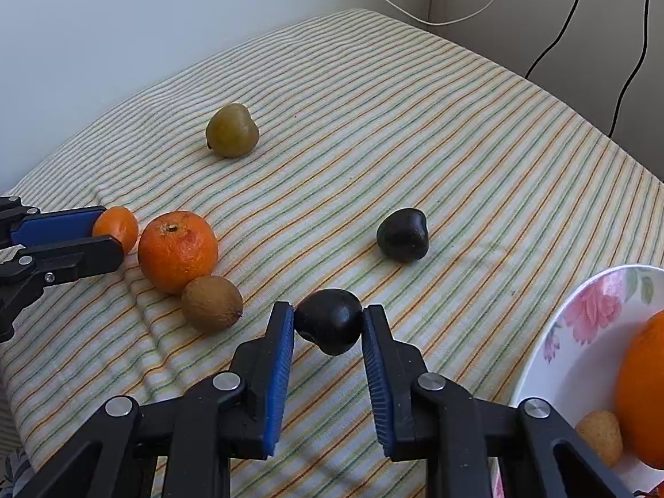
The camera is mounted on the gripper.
For the small brown kiwi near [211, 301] to get to the floral plate near [572, 368], it must be dragged across the image to the right.
If the green fruit near [233, 135] were picked up and set down at the floral plate near [572, 368], it would have traveled across the image to the right.
Compared with the green fruit near [233, 135], the floral plate near [572, 368] is, in distance from the camera, closer.
Pushing the small brown kiwi to the green fruit near [233, 135] moves it, in depth from the camera, farther
the on-screen vertical direction for getting the green fruit near [233, 135] to the floral plate near [572, 368] is down
